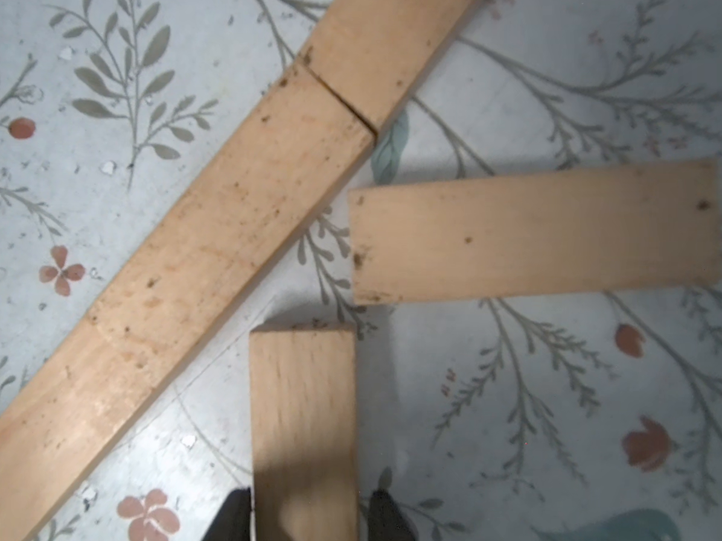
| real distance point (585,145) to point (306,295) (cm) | 7.7 |
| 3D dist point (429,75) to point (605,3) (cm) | 4.3 |
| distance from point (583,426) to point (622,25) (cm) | 9.1 |
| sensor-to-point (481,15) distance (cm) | 10.6 |
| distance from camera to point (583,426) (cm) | 10.7 |
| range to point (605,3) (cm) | 10.7 |
